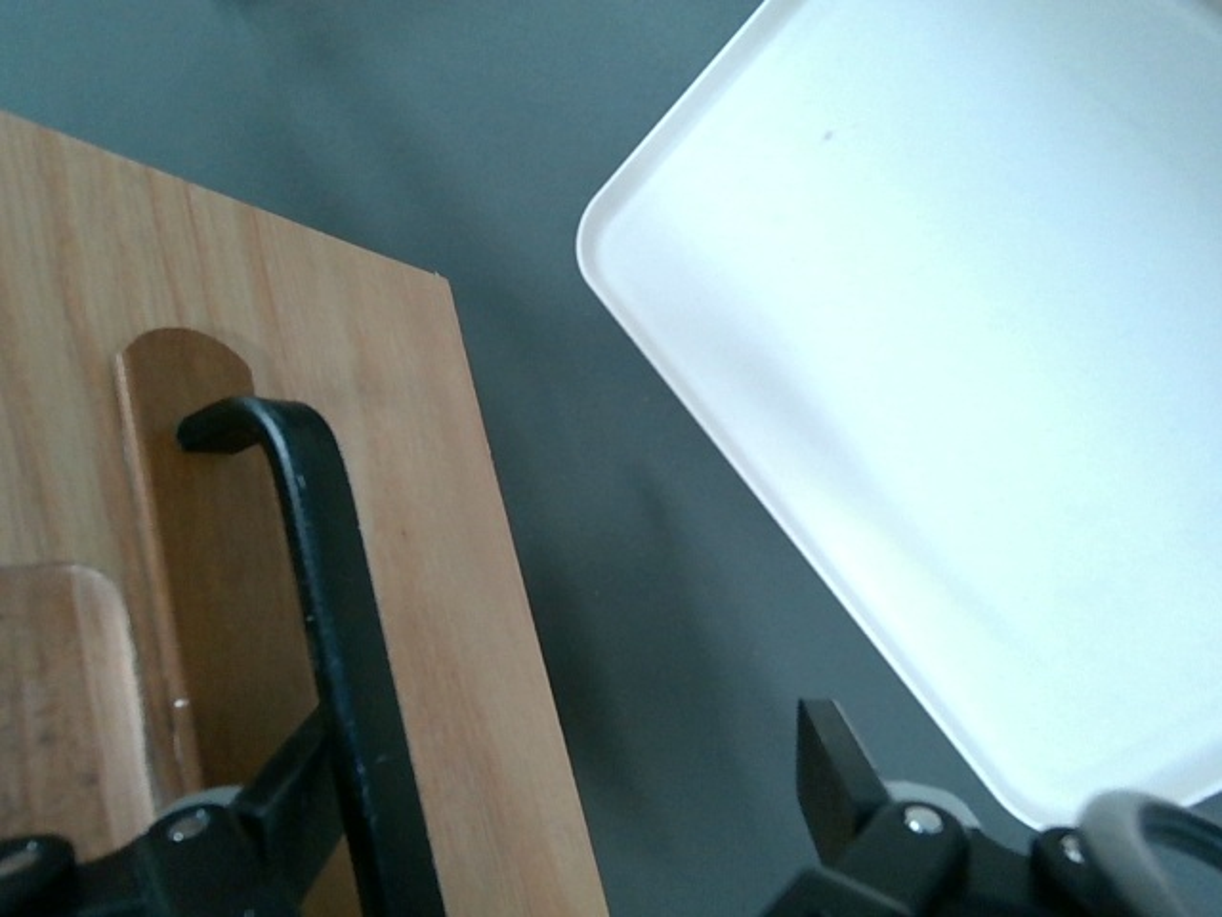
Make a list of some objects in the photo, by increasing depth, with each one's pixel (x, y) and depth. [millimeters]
1. black metal handle: [380, 807], 113 mm
2. white plastic tray: [940, 281], 333 mm

